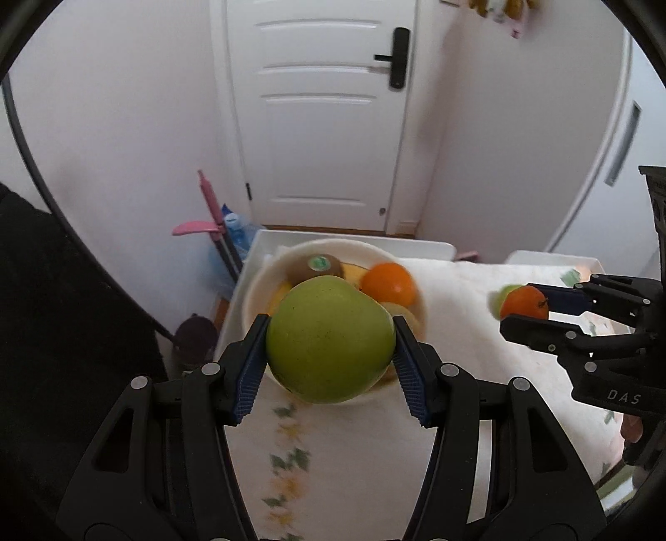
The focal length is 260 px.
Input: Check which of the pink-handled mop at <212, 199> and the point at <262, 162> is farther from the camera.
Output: point at <262, 162>
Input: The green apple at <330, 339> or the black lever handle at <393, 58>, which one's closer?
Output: green apple
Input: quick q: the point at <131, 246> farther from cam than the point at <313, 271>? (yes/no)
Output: yes
